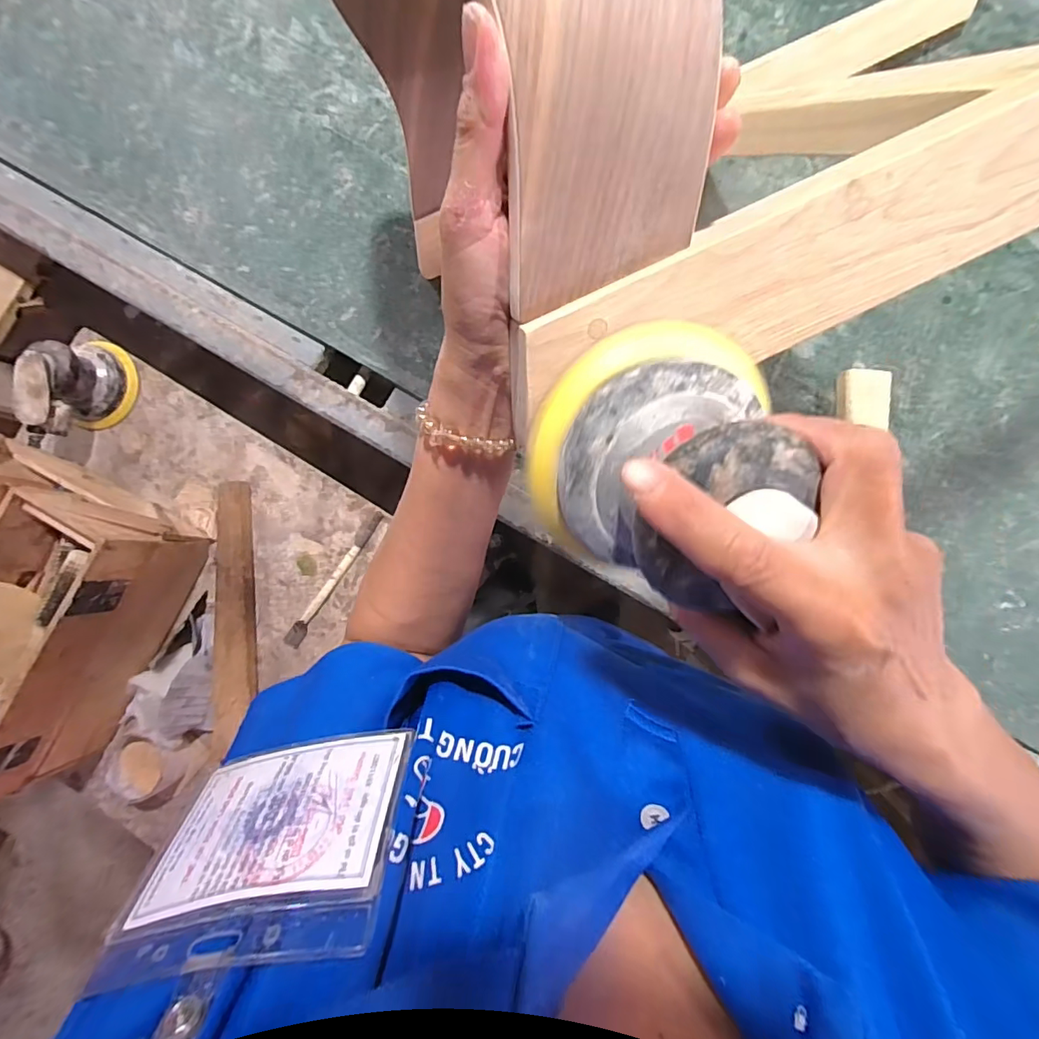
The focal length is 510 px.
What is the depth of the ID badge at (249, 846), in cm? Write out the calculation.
Opposite edges: (85, 995), (411, 732)
Actual span ~ 15.5 cm
Apparent span = sqrt((411 - 85)**2 + (995 - 732)**2) = 419 px
Depth = focal length * actual span / apparent span = 510 * 15.5 / 419 = 18.9 cm
